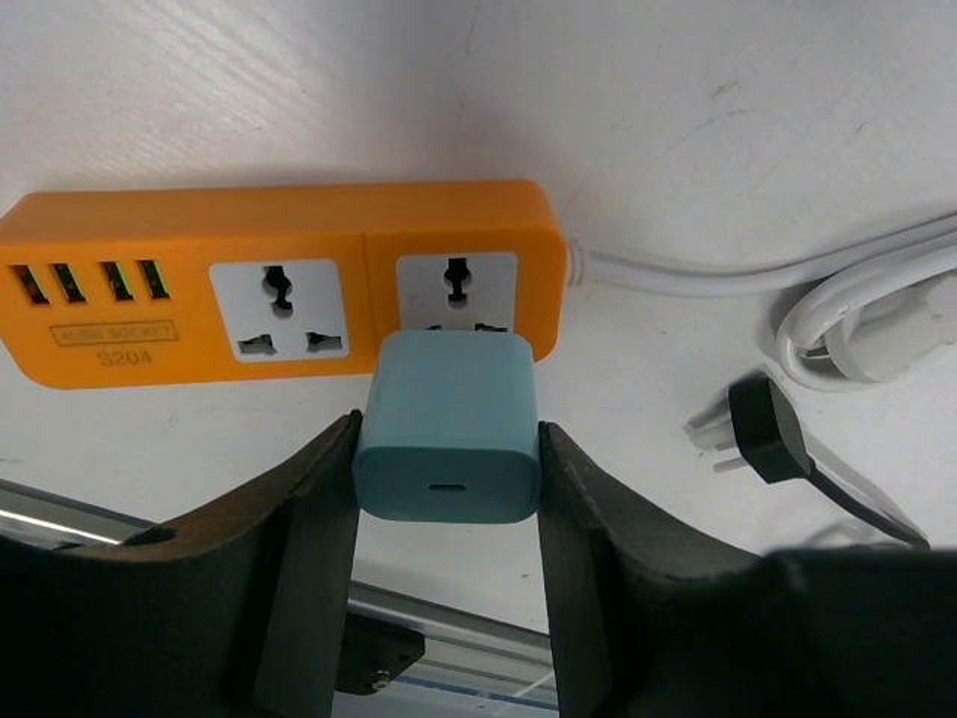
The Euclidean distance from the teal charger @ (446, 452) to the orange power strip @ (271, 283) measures 7.6 cm.
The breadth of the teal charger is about 3.8 cm.
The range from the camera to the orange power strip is 16.2 cm.
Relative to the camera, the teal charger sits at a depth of 12.4 cm.
